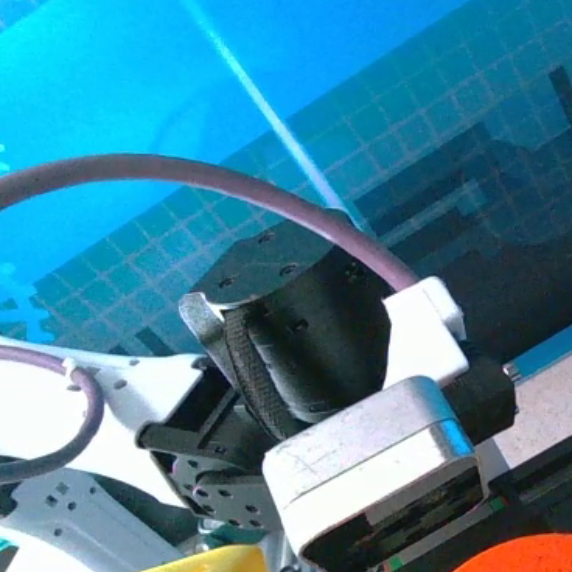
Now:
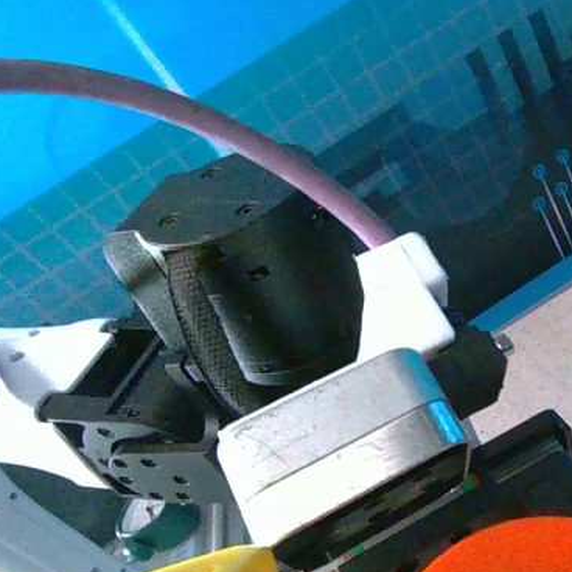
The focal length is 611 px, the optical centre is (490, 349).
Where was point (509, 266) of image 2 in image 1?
out of view
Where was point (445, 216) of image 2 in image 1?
[523, 234]
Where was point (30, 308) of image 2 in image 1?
[133, 314]
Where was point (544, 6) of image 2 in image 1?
out of view
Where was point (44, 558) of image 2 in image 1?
[122, 554]
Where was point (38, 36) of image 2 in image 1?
[151, 67]
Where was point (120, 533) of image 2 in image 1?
[202, 529]
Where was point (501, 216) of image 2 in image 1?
out of view
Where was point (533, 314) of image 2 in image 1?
out of view
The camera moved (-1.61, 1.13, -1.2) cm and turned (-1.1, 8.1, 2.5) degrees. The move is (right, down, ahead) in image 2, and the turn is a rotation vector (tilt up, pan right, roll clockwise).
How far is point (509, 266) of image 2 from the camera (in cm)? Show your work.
Same point in image 1: out of view, so can't triangulate
Depth: about 84.8 cm
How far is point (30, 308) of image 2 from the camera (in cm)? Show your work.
Same point in image 1: (133, 314)
Lens distortion: too large to triangulate
Depth: about 65.3 cm
